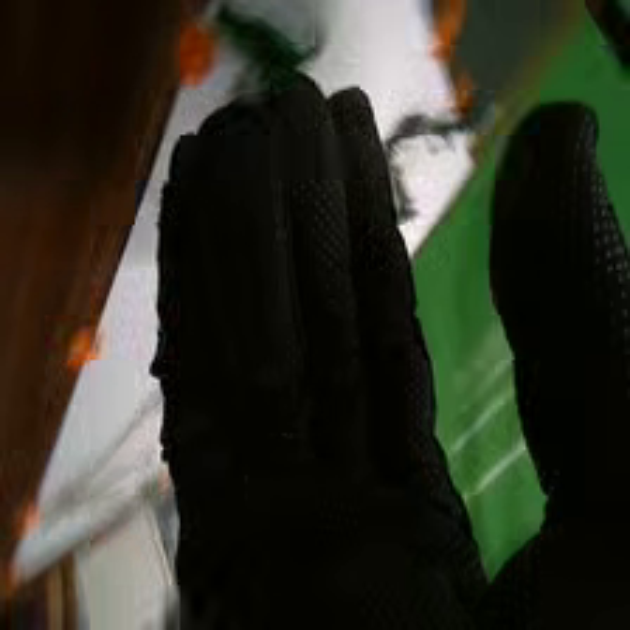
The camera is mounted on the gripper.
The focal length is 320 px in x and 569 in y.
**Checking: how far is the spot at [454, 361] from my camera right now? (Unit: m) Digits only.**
1.331

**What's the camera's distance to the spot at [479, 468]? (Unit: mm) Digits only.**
1300

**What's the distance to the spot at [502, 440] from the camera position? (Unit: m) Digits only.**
1.262

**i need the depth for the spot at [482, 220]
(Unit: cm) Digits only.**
126.9

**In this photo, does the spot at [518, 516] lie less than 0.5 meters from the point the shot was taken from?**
Nope

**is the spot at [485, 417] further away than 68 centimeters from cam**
Yep

